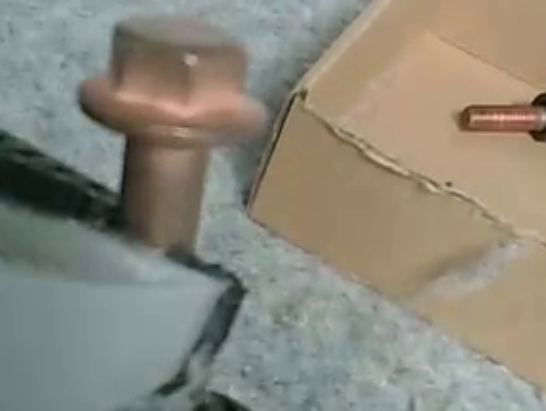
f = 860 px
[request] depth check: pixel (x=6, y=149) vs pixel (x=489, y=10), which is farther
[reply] Pixel (x=489, y=10) is farther.
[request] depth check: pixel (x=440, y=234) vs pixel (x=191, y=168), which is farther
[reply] Pixel (x=440, y=234) is farther.
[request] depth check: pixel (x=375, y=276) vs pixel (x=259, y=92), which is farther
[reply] Pixel (x=259, y=92) is farther.
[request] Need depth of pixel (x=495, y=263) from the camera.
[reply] Depth: 236mm.
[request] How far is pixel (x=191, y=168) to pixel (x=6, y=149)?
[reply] Estimated: 26mm.
